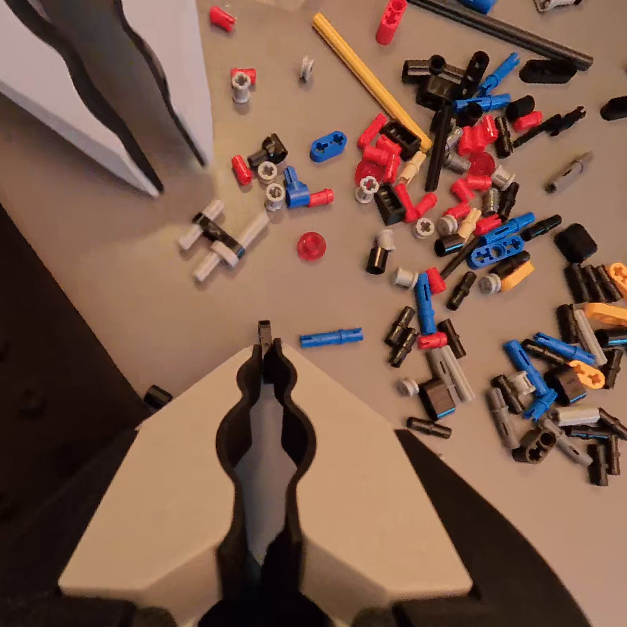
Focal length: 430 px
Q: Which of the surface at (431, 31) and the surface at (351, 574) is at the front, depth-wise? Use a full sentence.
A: Of the surface at (431, 31) and the surface at (351, 574), the camera is closer to the surface at (351, 574).
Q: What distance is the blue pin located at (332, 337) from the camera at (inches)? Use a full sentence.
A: In this image, the depth of the blue pin located at (332, 337) is roughly 6.4 inches.
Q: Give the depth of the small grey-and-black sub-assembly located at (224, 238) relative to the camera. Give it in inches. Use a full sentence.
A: The camera is separated from the small grey-and-black sub-assembly located at (224, 238) by 6.6 inches.
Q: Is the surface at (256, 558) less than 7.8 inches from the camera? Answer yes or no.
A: Yes.
